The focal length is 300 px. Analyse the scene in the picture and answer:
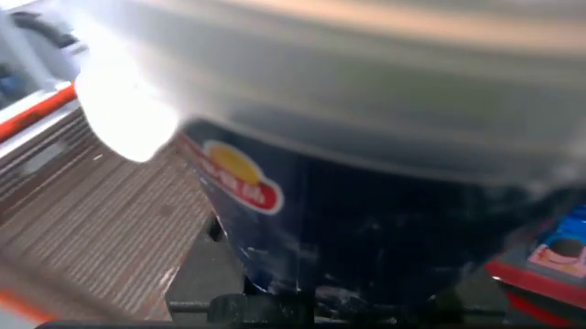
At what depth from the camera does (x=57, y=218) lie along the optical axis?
1.451 feet

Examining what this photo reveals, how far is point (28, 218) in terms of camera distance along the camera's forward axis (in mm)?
441

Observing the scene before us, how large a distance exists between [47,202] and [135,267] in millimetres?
202

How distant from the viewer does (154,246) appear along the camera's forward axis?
41.0cm

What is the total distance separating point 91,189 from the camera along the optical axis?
1.558 feet

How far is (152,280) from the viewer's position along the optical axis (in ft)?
1.244

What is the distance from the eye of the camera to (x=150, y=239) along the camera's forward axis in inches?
16.45

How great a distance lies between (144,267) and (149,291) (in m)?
0.035

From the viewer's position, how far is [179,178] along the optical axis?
0.483 metres

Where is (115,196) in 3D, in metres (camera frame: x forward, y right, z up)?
(0.467, -0.277, -0.044)

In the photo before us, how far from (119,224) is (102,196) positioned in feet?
0.217

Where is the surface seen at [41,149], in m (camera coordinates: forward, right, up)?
(0.448, -0.378, 0.028)

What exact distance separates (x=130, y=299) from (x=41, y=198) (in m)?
0.237

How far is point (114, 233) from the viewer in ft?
1.397

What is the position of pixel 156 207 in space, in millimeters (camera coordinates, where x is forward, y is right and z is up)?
(451, -206, -60)

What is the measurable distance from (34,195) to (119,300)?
0.757ft

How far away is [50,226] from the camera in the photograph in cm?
43.4

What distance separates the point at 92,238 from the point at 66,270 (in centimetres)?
4.8
